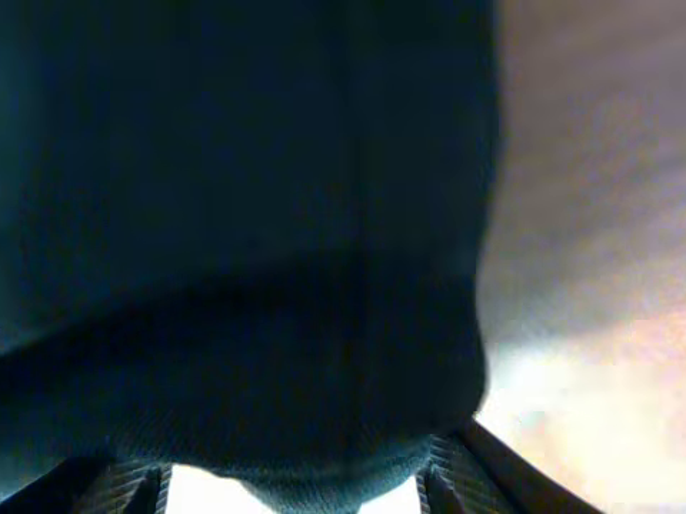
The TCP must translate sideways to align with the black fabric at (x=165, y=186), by 1.9 centimeters to the left.
